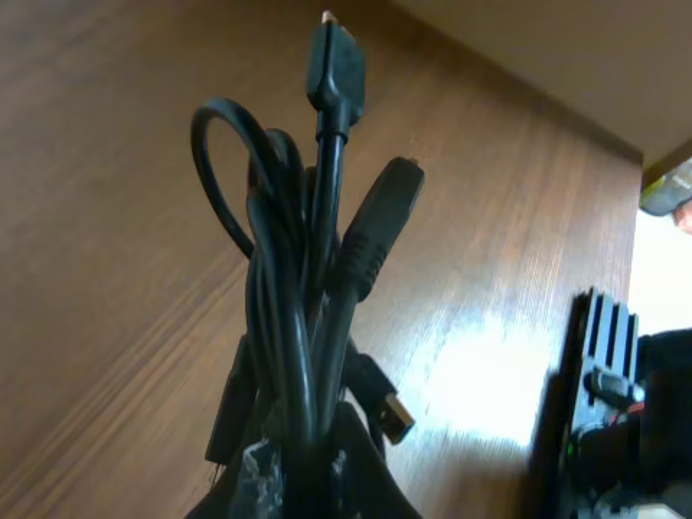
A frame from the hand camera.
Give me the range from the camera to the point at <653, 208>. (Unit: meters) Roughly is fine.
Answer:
approx. 2.15 meters
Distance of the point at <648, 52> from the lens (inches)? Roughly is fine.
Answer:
approx. 26 inches
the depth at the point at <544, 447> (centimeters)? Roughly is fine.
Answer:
approx. 44 centimeters
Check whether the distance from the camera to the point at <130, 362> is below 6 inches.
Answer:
no
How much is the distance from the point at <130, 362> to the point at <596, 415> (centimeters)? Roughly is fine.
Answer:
approx. 41 centimeters
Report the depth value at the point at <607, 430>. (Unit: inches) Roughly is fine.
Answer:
approx. 15 inches
